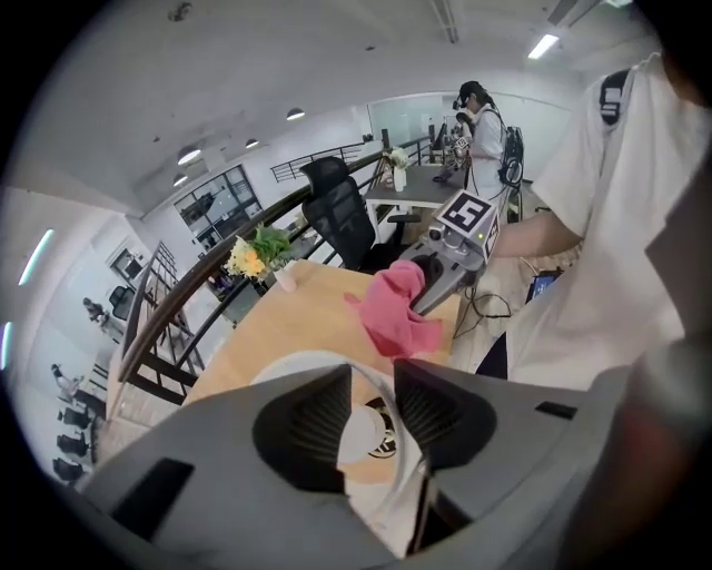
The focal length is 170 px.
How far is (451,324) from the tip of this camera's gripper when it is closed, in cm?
44.5

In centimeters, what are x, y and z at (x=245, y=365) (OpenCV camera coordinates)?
(-45.5, 31.9, 49.5)

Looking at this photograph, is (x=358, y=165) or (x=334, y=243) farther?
(x=358, y=165)

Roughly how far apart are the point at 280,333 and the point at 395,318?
1.777ft

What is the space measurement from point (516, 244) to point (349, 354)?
0.504 m

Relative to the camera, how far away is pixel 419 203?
1139mm

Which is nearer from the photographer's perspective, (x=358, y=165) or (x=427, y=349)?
(x=427, y=349)

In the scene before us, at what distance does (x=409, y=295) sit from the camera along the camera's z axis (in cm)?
21.3

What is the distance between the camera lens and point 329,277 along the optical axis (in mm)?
719

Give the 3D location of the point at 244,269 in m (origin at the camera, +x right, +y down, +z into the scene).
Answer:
(-0.437, -0.034, 0.508)

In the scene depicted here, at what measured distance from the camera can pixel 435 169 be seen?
5.220ft

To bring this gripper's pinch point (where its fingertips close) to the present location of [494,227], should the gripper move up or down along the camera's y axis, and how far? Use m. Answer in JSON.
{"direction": "up", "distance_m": 0.123}

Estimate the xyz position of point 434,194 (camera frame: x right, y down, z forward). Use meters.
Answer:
(0.514, -0.666, 1.174)

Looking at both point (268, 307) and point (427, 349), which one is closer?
point (427, 349)

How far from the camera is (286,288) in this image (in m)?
0.688

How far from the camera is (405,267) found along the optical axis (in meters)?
0.220

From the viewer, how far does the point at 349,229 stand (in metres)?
1.007

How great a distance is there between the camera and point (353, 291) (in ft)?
2.112

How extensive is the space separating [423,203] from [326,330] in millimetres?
1077

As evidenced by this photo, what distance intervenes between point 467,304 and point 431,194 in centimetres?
98.7

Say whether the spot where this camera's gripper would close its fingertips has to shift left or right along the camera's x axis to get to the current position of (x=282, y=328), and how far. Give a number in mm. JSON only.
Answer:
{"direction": "left", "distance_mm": 337}

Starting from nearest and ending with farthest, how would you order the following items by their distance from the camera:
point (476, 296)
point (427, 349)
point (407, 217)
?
1. point (427, 349)
2. point (407, 217)
3. point (476, 296)

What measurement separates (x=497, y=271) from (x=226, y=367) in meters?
2.225

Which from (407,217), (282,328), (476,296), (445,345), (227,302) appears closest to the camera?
(445,345)

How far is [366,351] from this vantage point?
1.547 feet

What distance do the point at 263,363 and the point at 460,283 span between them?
0.641 meters

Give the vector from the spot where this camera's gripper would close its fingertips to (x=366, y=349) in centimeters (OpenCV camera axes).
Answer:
(-1.3, 15.5, 36.7)
